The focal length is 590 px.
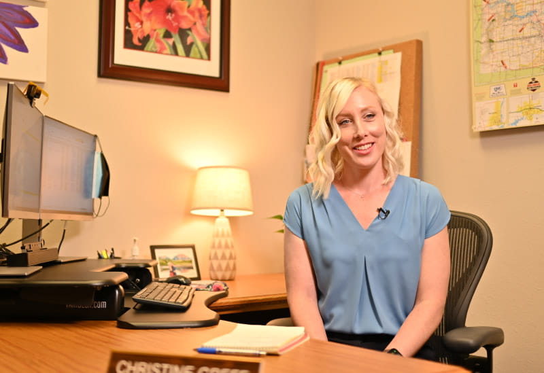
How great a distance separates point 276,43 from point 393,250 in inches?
69.7

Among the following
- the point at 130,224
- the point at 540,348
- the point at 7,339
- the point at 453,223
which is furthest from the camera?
the point at 130,224

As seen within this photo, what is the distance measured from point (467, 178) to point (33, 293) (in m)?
1.81

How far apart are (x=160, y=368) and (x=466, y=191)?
1992 mm

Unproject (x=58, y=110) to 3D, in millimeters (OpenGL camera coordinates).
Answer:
(-895, 320, -2467)

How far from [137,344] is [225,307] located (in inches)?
36.8

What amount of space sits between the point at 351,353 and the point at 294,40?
94.7 inches

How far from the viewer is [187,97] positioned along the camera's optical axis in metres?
2.80

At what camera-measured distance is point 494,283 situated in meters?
2.37

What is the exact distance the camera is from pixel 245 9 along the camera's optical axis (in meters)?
3.01

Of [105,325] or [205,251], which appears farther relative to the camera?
[205,251]

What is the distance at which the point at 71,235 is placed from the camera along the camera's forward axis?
245 cm

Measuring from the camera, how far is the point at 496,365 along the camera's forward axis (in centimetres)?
234

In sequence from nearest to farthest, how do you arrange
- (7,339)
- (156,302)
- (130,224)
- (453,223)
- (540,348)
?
1. (7,339)
2. (156,302)
3. (453,223)
4. (540,348)
5. (130,224)

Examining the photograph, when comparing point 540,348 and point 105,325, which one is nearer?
point 105,325

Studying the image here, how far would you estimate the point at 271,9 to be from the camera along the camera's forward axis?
3.10 metres

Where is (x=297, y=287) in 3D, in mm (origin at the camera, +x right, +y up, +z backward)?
(74, -293, -1700)

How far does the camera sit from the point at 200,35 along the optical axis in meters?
2.84

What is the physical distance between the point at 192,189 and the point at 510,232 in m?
1.42

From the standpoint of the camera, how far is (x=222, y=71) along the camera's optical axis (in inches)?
114

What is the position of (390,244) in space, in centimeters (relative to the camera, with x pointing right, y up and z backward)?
(33, -16, -165)

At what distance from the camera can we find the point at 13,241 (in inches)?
90.6

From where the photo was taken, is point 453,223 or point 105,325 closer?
point 105,325
